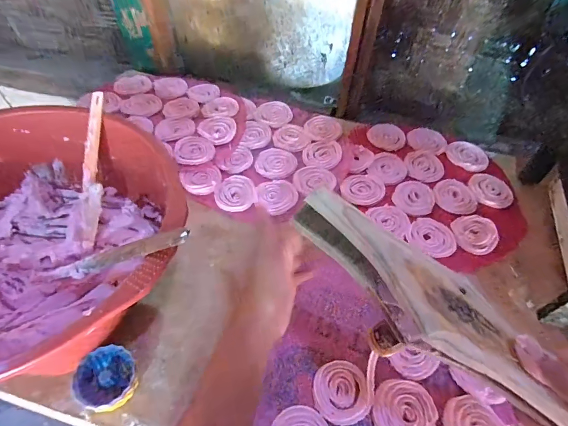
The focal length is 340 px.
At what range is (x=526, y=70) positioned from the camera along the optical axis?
30.26 inches

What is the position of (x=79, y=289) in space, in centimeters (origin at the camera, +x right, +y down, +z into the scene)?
(-27.9, 10.5, 46.1)

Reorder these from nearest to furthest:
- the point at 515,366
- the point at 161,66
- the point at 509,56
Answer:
the point at 515,366 < the point at 509,56 < the point at 161,66

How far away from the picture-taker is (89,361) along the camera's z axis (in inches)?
14.93

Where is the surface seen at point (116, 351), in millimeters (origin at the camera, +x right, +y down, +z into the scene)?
(-193, 159, 387)

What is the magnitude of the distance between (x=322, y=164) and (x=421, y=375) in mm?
384

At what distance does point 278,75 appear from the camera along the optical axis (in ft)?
2.91

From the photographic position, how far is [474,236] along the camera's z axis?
55.6cm

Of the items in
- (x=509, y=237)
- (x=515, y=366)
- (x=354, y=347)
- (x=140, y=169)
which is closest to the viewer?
(x=515, y=366)

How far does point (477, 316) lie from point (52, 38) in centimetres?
130.7

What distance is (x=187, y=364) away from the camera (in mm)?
429

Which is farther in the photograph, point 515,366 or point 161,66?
point 161,66

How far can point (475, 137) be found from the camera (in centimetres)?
88.3

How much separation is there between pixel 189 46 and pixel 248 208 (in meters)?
0.57

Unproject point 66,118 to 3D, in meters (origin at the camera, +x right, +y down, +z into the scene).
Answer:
(-0.322, -0.140, 0.500)

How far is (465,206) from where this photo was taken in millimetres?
604

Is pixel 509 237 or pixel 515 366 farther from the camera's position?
pixel 509 237

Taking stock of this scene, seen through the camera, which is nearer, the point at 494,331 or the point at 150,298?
the point at 494,331

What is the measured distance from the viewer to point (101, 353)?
390 millimetres

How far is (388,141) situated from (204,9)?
0.53 m

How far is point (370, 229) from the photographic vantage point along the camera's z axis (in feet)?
0.95

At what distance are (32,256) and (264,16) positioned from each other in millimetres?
673

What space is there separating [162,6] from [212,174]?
0.47 meters
